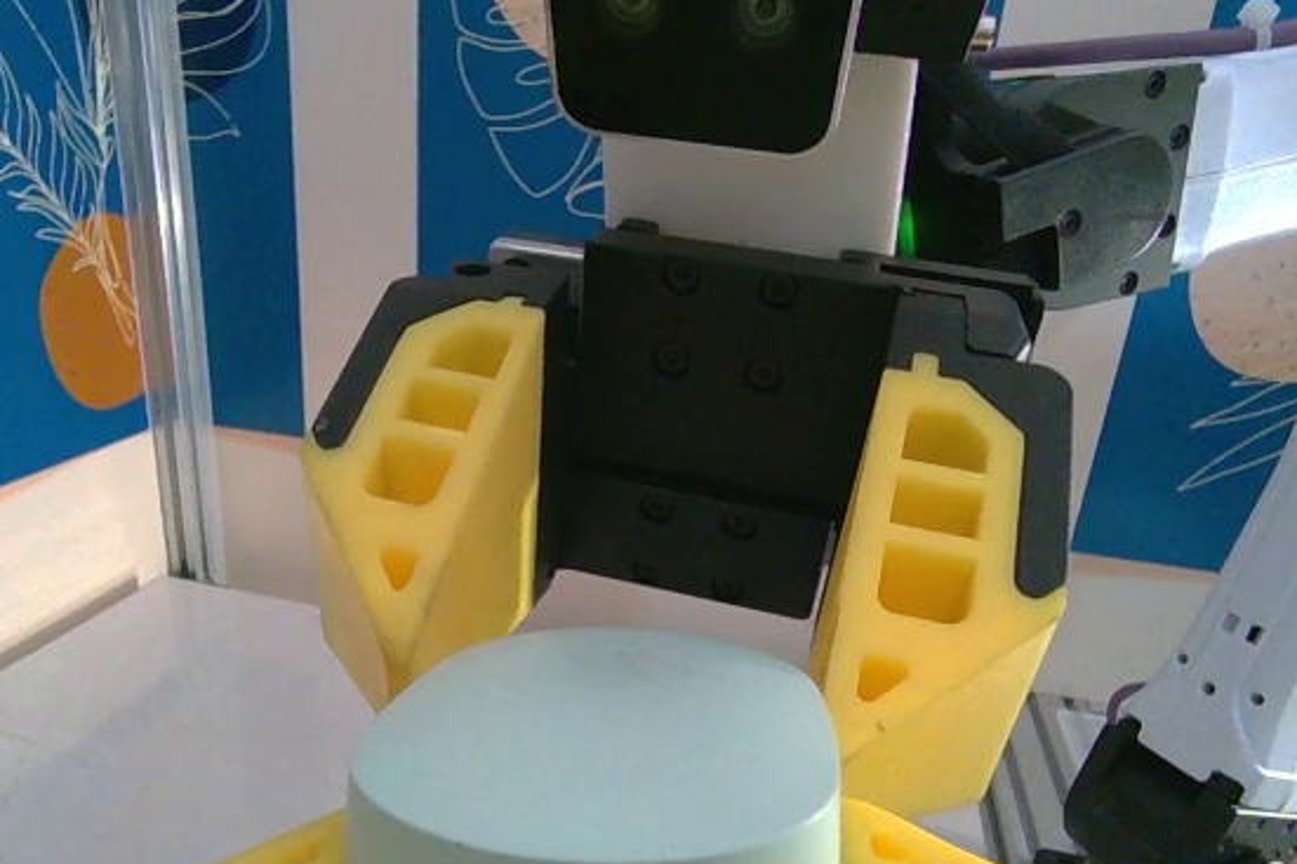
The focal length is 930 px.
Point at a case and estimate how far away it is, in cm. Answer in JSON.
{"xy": [596, 829], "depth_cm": 6.1}
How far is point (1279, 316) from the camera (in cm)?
62.1
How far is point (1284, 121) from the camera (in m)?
0.259
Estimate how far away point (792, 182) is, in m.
0.149
